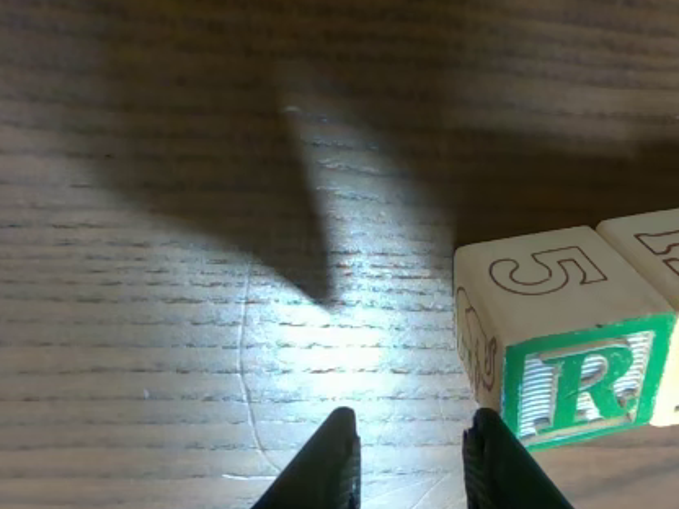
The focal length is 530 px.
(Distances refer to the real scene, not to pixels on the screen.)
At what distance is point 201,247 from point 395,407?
59 millimetres

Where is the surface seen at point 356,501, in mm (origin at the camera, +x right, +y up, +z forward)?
(3, -47, 101)

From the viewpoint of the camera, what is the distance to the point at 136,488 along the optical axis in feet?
0.436

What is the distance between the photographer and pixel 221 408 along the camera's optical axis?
4.81 inches

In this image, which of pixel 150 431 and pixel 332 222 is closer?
pixel 332 222

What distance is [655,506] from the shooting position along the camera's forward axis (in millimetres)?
159

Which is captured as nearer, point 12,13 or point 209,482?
point 12,13

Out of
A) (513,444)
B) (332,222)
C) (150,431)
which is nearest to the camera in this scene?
(513,444)

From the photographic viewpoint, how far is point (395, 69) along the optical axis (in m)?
0.086

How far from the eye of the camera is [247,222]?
0.099 m

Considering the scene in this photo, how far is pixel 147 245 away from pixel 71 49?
3.4cm

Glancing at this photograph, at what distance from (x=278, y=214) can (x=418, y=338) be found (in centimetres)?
4.2

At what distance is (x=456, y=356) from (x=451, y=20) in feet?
0.235

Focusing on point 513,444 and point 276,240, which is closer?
point 513,444

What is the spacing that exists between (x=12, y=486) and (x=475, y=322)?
11.1cm

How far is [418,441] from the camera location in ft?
0.437

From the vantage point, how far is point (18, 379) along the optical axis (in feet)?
0.373

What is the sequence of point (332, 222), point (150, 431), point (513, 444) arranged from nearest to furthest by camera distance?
point (513, 444)
point (332, 222)
point (150, 431)

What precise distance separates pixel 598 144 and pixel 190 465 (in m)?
0.115

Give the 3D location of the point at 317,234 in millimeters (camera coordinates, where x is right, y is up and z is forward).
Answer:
(-4, 4, 101)

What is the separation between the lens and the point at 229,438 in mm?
127

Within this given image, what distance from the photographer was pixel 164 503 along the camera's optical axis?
5.36 inches

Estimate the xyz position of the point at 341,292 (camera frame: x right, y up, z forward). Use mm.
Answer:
(1, -8, 108)
